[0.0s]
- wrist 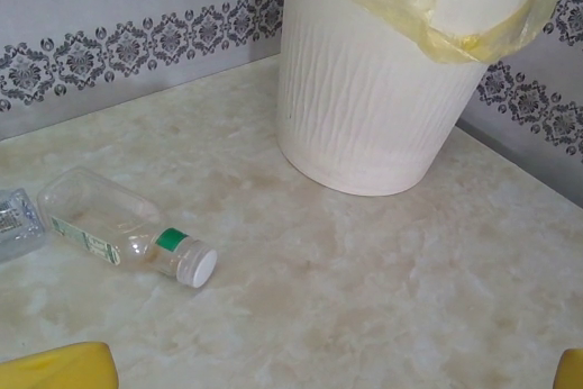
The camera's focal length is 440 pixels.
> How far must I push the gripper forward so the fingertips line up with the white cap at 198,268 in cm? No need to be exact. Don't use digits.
Twenty-six centimetres
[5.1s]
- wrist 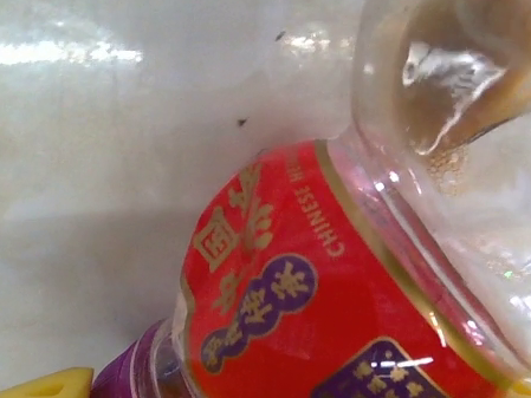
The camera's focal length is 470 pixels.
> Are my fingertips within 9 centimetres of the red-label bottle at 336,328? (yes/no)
Yes
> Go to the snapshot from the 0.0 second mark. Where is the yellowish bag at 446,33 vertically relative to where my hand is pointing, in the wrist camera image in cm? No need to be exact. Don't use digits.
Four centimetres up
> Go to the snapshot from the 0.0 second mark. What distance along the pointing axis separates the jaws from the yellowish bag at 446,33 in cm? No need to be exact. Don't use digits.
Thirty-four centimetres
